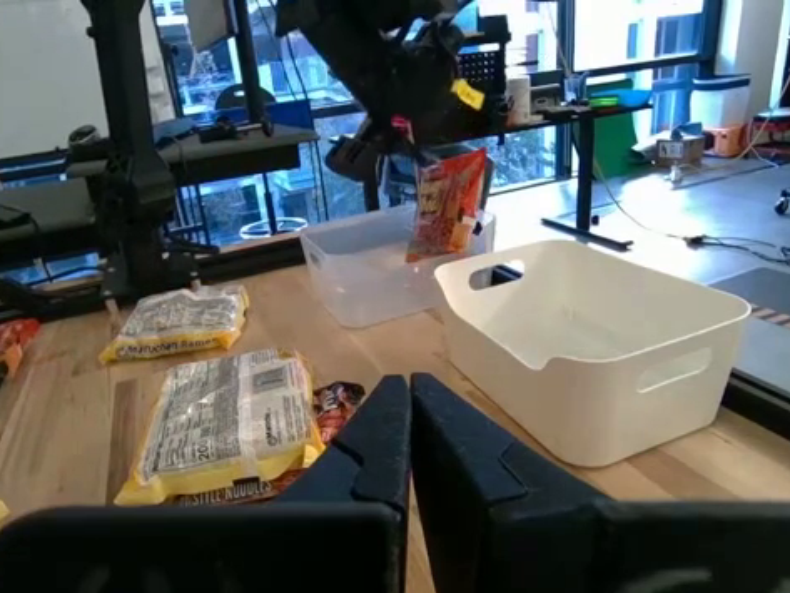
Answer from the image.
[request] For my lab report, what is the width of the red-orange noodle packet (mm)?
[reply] about 67 mm
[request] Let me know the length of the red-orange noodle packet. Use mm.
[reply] about 109 mm
